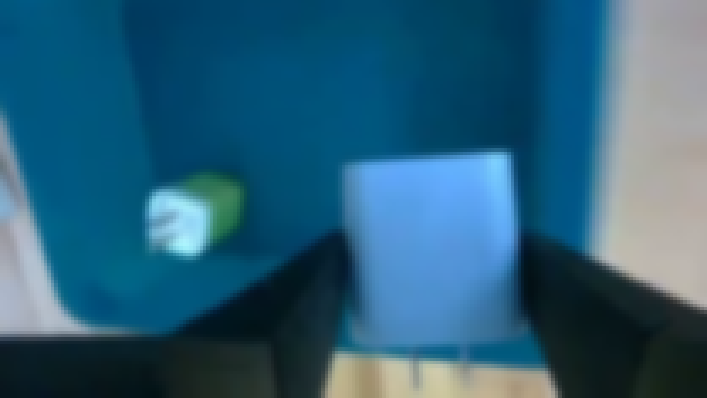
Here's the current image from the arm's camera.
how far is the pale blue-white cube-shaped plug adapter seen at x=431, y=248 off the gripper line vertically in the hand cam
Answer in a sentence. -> In the gripper's own frame, the pale blue-white cube-shaped plug adapter seen at x=431, y=248's up/down displacement from the approach line is 0.8 cm up.
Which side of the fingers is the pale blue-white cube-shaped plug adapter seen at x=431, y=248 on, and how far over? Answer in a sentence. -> Measured left/right from the fingertips, the pale blue-white cube-shaped plug adapter seen at x=431, y=248 sits 0.4 cm to the left.
